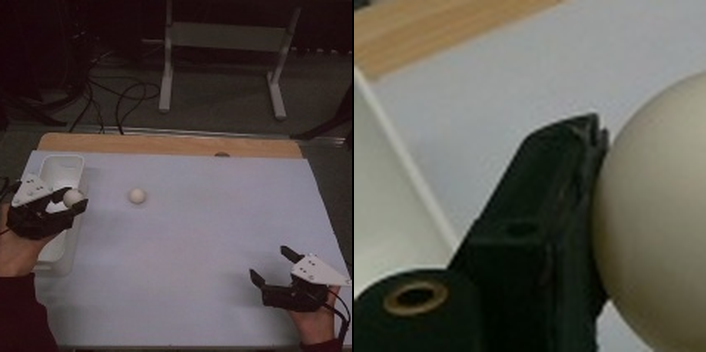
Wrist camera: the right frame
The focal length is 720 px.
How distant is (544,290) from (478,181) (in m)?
0.264

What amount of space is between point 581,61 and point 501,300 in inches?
12.41

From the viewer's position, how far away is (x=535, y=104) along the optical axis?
36.5cm

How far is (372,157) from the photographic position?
0.896 feet

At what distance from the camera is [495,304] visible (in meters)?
0.076

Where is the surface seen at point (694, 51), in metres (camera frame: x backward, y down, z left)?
(-0.372, -0.066, -0.087)

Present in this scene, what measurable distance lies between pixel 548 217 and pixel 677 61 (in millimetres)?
307

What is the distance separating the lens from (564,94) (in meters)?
0.367

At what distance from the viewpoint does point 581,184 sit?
9.0 cm

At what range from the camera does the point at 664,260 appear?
82 millimetres

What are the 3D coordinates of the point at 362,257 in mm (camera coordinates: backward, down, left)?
(-307, 32, 65)

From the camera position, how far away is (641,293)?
85 millimetres

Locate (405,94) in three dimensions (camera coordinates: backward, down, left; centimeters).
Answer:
(-38.6, -4.2, 6.1)

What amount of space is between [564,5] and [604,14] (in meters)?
0.026

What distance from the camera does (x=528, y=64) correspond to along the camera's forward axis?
38.7 cm

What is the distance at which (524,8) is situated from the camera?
45.3 cm
